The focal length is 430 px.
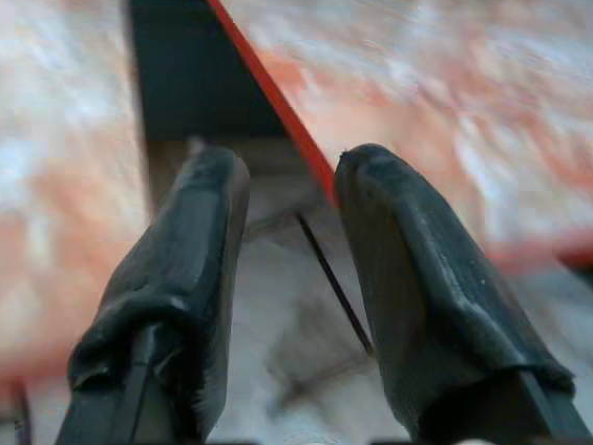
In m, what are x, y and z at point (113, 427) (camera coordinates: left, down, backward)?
(0.025, 0.028, -0.057)

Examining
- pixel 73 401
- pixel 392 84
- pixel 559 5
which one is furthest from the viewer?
pixel 559 5

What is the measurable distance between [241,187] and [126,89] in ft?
0.775

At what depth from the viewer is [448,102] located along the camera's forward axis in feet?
1.134

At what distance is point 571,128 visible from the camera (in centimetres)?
36.5

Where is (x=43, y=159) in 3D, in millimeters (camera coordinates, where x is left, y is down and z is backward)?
(136, -34, -220)

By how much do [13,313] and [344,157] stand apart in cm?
14.2

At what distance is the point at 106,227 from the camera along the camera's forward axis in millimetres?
196

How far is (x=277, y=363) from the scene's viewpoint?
2.803 ft

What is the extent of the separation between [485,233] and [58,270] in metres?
0.217

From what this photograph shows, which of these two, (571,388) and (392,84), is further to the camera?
(392,84)

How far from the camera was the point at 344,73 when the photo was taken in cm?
34.4

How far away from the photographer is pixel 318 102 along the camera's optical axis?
0.302m

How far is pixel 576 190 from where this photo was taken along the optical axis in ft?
0.965

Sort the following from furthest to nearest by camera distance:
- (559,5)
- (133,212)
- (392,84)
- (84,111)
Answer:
(559,5), (392,84), (84,111), (133,212)

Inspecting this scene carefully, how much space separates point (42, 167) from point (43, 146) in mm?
19

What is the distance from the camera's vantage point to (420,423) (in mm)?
70

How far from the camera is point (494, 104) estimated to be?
36.6 centimetres

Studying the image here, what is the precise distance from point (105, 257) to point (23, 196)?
2.28 inches

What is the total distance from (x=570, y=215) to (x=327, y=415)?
669mm

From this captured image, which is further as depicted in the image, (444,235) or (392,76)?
(392,76)

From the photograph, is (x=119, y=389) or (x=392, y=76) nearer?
(x=119, y=389)

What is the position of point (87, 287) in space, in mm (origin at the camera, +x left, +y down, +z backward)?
(87, 27, -171)
